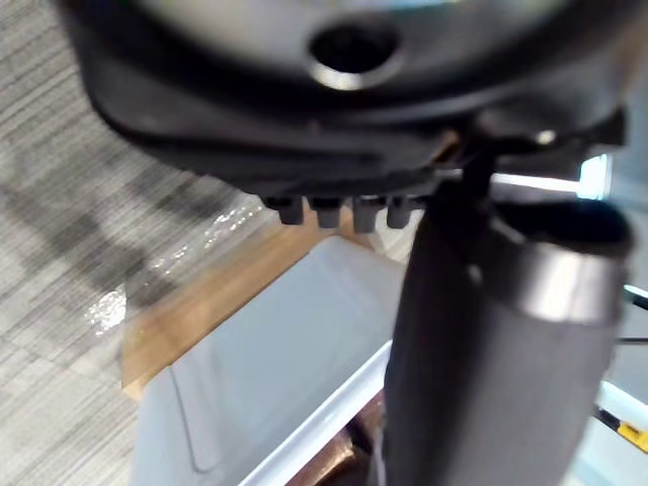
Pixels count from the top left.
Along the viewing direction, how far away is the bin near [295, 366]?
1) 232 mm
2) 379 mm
2
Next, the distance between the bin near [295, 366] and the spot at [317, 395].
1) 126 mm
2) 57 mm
2
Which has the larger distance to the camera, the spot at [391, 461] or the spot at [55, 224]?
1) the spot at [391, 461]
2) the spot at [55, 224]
2
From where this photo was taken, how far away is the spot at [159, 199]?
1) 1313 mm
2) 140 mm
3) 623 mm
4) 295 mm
3
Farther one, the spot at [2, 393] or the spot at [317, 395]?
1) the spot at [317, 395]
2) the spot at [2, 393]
2
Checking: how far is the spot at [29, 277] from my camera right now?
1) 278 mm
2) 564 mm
2
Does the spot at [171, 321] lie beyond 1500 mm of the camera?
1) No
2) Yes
1
